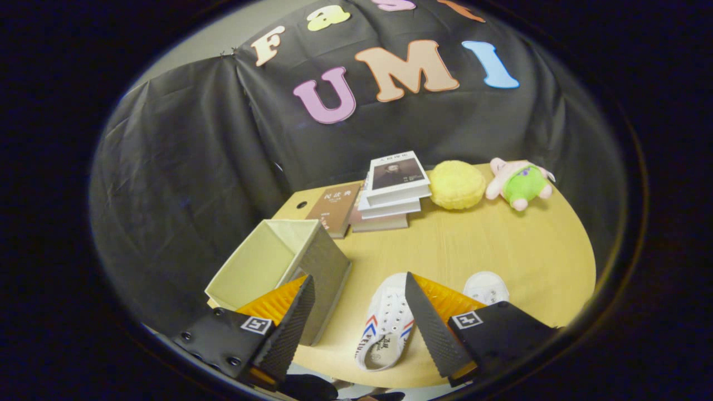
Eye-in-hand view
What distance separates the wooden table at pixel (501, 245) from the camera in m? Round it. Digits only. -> 0.32
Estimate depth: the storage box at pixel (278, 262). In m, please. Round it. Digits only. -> 0.45
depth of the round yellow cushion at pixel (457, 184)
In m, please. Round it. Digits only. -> 0.43
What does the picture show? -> A fisheye view of a two-jawed gripper over a wooden table with white shoes, an open box, books and soft toys, in front of a cloth with colourful letters.
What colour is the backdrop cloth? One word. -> Black
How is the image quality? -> Fisheye view with dark edges, fairly clear
